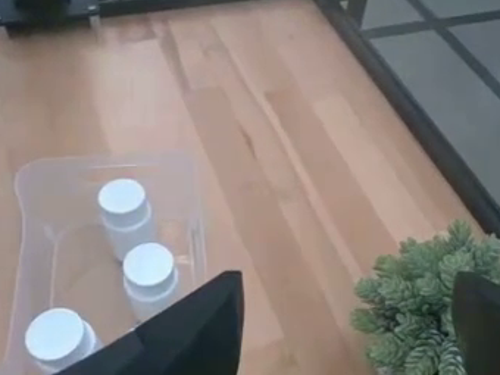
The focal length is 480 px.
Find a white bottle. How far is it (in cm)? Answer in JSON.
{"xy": [122, 203], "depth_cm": 37.4}
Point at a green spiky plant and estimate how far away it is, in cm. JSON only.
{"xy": [405, 315], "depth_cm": 31.5}
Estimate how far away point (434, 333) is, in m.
0.306
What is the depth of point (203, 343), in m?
0.076
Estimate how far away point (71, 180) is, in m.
0.465
